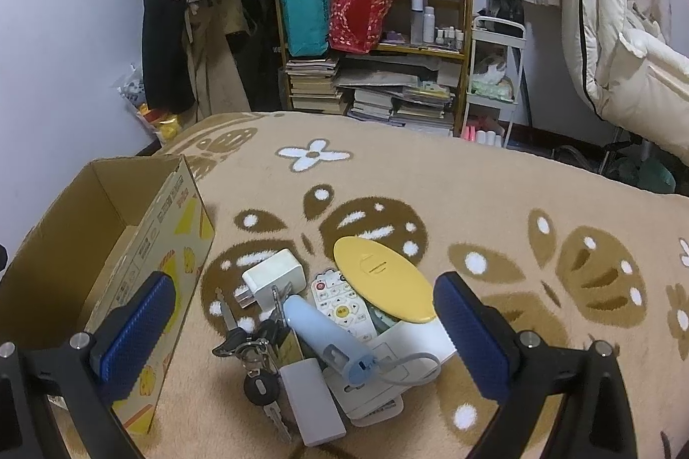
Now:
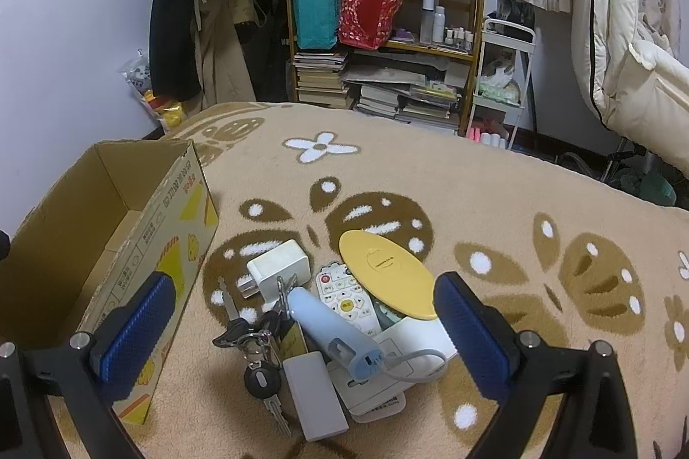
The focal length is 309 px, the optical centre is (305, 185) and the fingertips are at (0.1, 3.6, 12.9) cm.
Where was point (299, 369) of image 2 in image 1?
[295, 375]
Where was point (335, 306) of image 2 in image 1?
[330, 312]
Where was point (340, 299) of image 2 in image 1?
[335, 306]
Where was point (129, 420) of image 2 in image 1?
[134, 431]
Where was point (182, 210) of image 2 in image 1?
[177, 224]
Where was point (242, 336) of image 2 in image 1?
[240, 345]
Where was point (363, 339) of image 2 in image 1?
[356, 345]
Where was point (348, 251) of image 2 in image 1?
[342, 258]
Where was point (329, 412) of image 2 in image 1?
[325, 417]
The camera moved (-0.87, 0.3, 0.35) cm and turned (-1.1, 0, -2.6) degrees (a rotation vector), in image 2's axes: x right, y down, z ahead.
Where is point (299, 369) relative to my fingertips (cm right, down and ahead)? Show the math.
Match in image 1: (295, 375)
Lens distortion: too large to triangulate
Depth by eye ≈ 18.3 cm
Right of the camera ≈ -0.4 cm
Down from the camera ≈ 12.5 cm
From the fingertips = (right, down, depth) − fingertips = (-0.4, 12.5, 18.3) − (0.1, 3.6, 12.9) = (-0.5, 8.9, 5.4) cm
Between the fingers? no
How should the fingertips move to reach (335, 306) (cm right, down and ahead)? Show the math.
Match in image 1: (330, 312)
Lens distortion: small
With the camera's turn undone = (330, 312) rotated by (1.1, 0, 2.6) degrees = (324, 306)
Parallax in x = 324 − 335 = -11 px
Pixels from centre = 324 − 305 = 19 px
Depth = (focal length × move right − pixels from centre × move ahead) ÷ parallax = (309 × (-0.87) − 19 × 0.35) ÷ (-11) = (-268.83 − 6.65) ÷ (-11) = -275.48 ÷ (-11) = 25.0 cm
Right of the camera ≈ 2.5 cm
Down from the camera ≈ 10.4 cm
From the fingertips = (right, down, depth) − fingertips = (2.5, 10.4, 25.0) − (0.1, 3.6, 12.9) = (2.4, 6.8, 12.1) cm
Between the fingers? no
